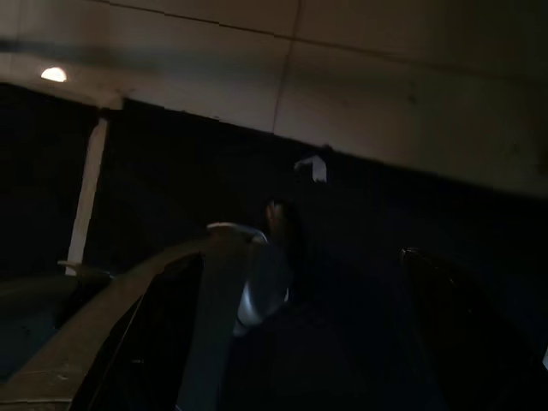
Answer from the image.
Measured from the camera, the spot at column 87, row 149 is 73 cm away.
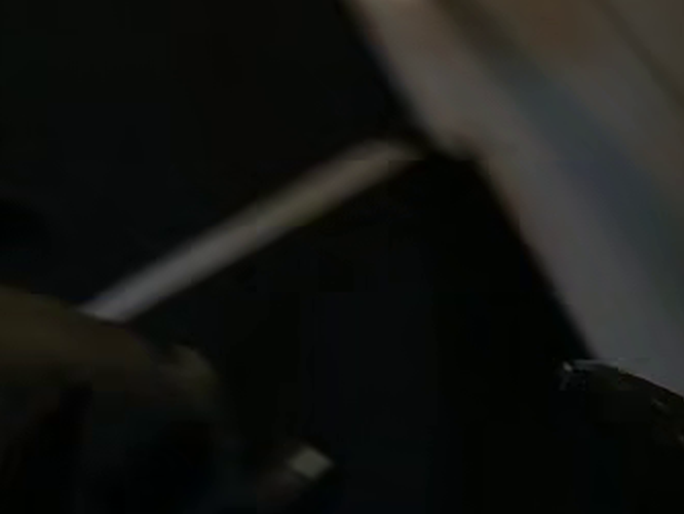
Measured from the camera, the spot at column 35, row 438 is 9 cm away.
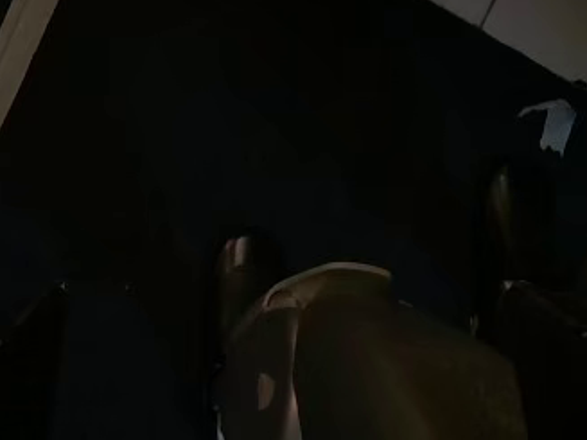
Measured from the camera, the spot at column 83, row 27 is 61 cm away.
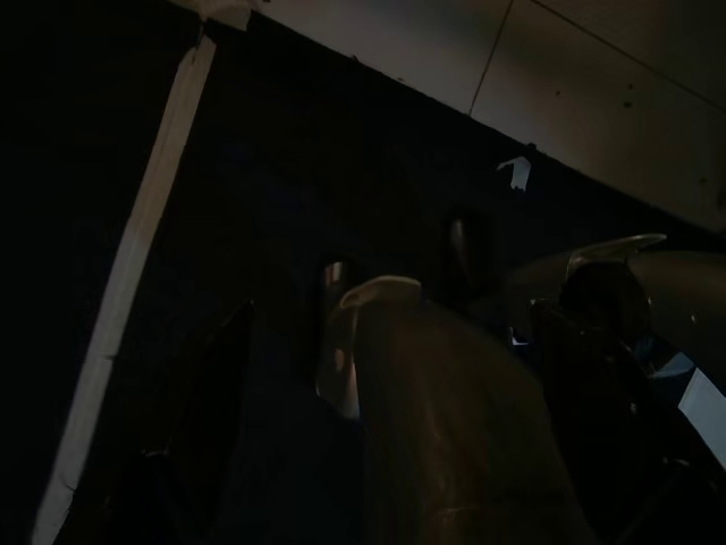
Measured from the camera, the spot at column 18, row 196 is 55 cm away.
